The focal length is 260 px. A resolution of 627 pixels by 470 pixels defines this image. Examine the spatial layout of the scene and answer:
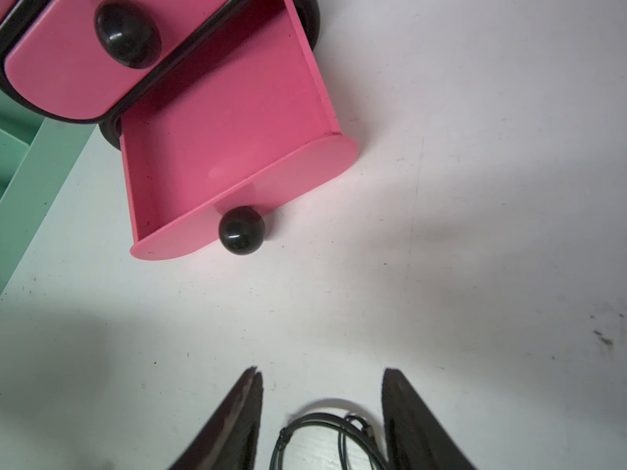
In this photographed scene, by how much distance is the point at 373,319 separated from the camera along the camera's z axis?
15.7 centimetres

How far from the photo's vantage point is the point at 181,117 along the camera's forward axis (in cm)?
24.3

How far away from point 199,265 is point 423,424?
0.198m

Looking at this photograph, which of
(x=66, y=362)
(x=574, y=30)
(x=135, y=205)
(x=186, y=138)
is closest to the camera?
(x=574, y=30)

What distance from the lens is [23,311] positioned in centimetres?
32.8

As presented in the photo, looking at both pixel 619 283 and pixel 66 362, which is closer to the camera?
pixel 619 283

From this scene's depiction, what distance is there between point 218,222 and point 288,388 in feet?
0.375

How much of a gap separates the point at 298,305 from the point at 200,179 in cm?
13.0

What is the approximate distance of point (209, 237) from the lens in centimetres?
20.7

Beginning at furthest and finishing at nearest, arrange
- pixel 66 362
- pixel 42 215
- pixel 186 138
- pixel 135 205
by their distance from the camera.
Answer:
1. pixel 42 215
2. pixel 66 362
3. pixel 186 138
4. pixel 135 205

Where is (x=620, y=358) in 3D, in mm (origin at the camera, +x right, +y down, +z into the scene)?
(132, 50, 112)

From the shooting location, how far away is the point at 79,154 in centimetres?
35.2

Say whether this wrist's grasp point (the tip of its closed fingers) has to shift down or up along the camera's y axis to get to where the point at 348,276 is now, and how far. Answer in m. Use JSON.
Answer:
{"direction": "up", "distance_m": 0.025}

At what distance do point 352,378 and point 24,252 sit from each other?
1.507 feet

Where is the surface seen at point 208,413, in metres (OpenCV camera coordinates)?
(-0.076, 0.120, 0.192)

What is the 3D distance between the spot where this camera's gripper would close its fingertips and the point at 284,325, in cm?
8.7

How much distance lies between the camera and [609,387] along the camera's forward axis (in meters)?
0.112

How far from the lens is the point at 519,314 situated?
0.129 m

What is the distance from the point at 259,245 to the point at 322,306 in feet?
0.186

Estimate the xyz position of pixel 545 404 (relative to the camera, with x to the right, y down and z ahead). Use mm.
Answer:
(106, 72, 119)

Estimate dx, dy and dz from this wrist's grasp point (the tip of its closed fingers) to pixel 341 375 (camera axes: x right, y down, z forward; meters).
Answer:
(0.015, 0.029, 0.063)

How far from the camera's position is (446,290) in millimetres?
143

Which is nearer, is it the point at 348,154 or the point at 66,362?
the point at 348,154

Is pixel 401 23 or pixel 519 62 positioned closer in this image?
pixel 519 62

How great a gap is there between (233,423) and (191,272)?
17.6 centimetres

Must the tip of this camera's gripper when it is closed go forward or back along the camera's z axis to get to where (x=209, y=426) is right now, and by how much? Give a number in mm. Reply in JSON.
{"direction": "back", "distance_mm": 26}

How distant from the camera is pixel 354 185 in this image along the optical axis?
177 mm
